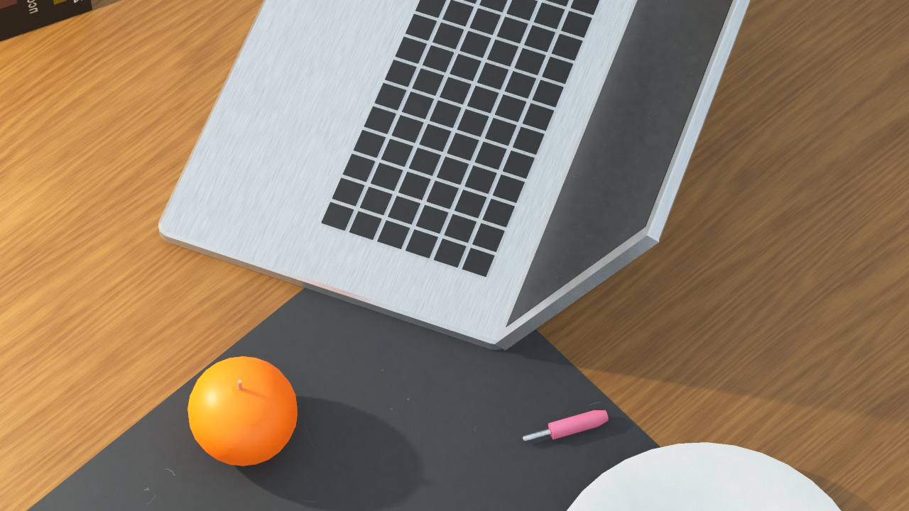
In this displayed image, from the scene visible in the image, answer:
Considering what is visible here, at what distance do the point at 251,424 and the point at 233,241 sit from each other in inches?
6.10

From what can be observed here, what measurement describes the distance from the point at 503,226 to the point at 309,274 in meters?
0.13

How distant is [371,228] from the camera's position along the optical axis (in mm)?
1898

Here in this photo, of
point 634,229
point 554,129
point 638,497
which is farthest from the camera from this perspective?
point 554,129

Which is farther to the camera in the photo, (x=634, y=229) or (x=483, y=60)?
(x=483, y=60)

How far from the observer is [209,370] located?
180.7 cm

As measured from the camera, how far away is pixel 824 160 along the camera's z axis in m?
1.94

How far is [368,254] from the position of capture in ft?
6.20

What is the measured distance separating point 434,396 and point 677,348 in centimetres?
15.6

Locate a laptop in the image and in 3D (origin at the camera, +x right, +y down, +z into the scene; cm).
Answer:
[453,150], at (-0.1, -6.7, 192.6)

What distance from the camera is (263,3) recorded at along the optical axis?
1.98m

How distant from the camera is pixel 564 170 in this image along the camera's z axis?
1.92m

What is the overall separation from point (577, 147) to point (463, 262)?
10.9 cm

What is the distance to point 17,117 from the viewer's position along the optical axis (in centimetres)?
195.0

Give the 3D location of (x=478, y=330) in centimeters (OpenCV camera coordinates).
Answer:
(1.5, 4.7, 186.5)

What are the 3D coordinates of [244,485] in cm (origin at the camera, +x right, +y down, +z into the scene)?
(-12.8, 14.0, 182.7)

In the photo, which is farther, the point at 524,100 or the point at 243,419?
the point at 524,100

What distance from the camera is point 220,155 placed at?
6.311 ft
